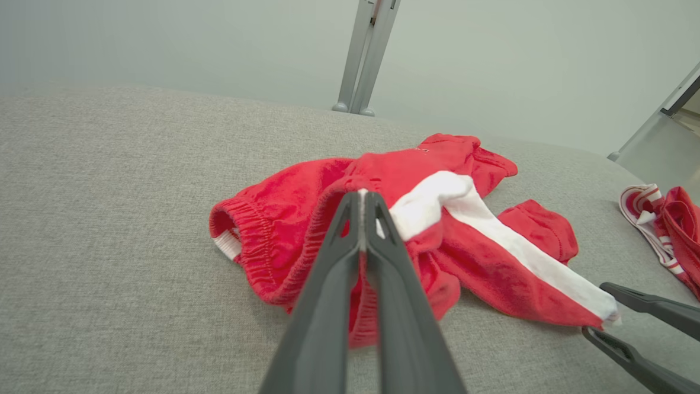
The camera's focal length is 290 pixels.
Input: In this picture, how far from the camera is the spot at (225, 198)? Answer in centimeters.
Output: 24
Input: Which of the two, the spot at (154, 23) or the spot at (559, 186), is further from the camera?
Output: spot at (154, 23)
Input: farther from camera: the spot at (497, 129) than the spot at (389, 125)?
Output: Yes.
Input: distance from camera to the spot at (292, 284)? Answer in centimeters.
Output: 16
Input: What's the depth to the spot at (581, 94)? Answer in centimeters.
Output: 79
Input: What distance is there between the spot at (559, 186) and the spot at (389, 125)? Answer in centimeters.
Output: 25
